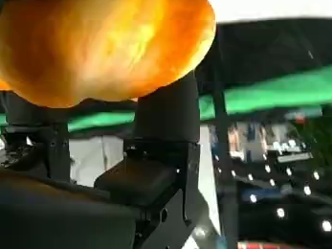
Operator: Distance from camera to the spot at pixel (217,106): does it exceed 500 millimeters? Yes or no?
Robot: yes
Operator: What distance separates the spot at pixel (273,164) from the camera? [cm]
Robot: 483.6 centimeters
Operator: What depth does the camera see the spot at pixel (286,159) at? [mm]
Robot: 4784 millimeters
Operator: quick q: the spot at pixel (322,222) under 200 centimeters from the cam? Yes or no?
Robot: no
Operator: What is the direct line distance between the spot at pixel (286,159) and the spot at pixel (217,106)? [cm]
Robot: 419.8 centimeters
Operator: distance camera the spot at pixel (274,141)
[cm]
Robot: 475.9 centimeters
